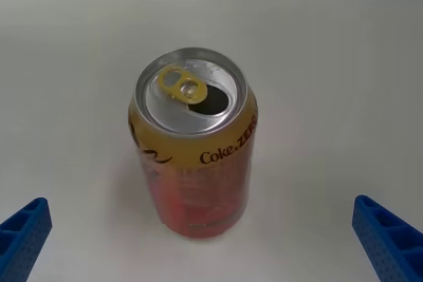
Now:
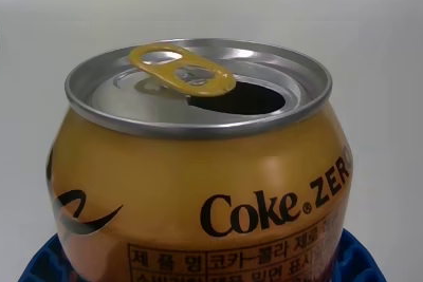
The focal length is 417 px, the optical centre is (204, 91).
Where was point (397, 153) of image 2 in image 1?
[297, 100]
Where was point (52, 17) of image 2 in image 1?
[19, 33]
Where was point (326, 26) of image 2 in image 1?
[242, 10]
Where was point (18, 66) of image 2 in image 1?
out of view
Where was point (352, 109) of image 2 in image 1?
[264, 72]
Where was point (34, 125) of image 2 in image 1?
[19, 120]
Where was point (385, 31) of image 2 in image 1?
[289, 7]
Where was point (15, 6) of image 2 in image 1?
out of view
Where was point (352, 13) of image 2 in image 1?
out of view
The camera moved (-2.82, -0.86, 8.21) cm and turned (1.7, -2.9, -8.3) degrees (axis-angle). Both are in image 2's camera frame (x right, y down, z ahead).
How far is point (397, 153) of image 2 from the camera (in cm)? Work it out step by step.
Same point in image 1: (297, 100)
Lens distortion: small
Corrected for the turn = (297, 100) rotated by (-1.7, 2.9, 8.3) degrees = (316, 128)
Shift in x = 316 - 397 = -81 px
Pixels from centre = 316 - 204 = 112 px
Depth = (focal length × move right - pixels from centre × move ahead) / shift = (417 × (-2.82) - 112 × 8.21) / (-81) = (-1175.94 - 919.52) / (-81) = -2095.46 / (-81) = 25.9 cm
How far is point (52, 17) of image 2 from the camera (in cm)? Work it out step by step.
Same point in image 1: (19, 33)
Lens distortion: small
Corrected for the turn = (19, 33) rotated by (-1.7, 2.9, 8.3) degrees = (54, 23)
Shift in y = 23 - 17 = 6 px, too small to triangulate
Depth by eye ≈ 34.0 cm
